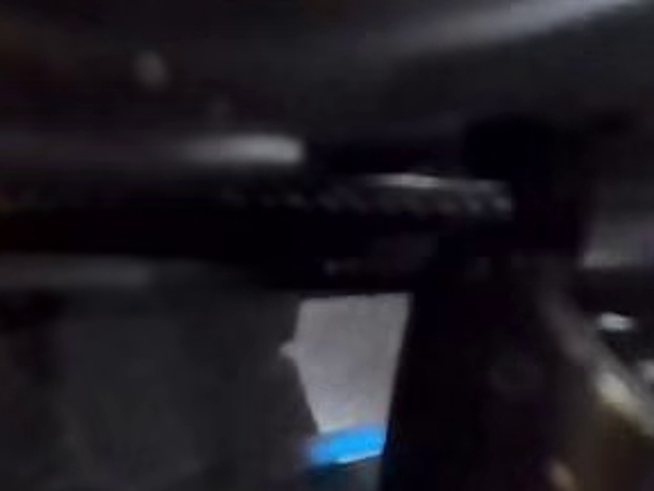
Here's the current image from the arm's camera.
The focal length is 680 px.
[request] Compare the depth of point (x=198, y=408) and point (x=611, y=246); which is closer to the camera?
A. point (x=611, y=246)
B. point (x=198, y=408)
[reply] A
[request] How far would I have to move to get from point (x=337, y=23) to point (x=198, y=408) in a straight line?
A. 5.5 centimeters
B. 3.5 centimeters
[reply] A
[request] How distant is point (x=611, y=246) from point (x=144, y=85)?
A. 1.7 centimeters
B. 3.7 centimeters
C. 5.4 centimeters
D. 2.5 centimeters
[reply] B
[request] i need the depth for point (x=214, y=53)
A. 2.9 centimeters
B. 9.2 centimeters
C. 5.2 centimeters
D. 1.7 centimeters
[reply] C
